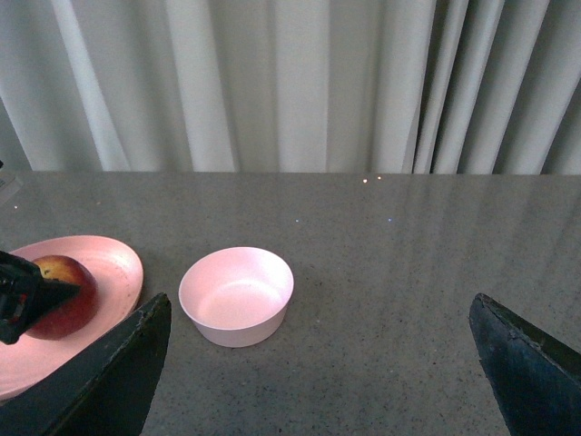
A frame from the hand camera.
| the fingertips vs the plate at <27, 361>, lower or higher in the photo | Higher |
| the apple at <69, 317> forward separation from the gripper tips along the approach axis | 7.5 inches |
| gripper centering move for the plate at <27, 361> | Left by 10.5 inches, down by 8.9 inches |
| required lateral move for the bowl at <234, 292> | Left |
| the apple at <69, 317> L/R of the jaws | Left |
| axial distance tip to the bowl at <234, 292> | 10.1 inches |
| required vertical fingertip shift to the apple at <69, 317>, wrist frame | Down by 7.8 inches |
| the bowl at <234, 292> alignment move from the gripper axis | Left by 3.0 inches, down by 8.7 inches |
